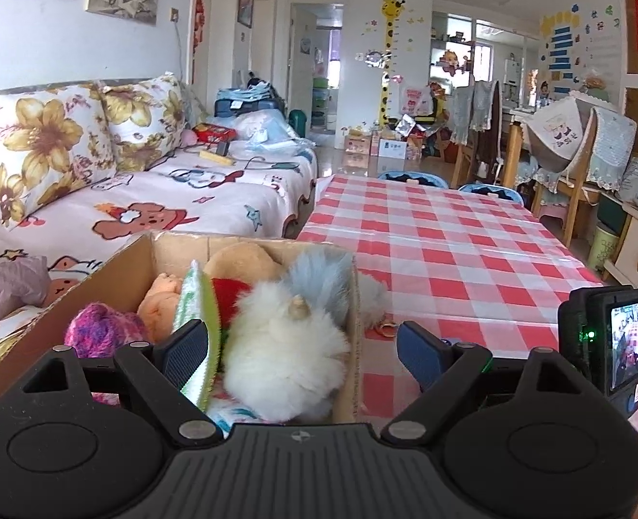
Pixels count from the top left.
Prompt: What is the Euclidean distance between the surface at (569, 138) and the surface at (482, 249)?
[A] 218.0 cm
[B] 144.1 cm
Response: B

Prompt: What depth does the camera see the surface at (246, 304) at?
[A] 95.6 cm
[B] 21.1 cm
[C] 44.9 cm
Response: B

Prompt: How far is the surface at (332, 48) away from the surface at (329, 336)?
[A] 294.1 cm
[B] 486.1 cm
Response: B

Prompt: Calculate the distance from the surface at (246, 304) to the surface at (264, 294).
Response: 1.2 cm

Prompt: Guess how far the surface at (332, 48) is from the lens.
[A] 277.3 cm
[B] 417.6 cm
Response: B

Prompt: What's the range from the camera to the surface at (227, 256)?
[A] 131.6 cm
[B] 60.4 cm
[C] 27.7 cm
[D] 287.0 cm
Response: C

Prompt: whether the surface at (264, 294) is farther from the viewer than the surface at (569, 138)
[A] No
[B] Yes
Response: A

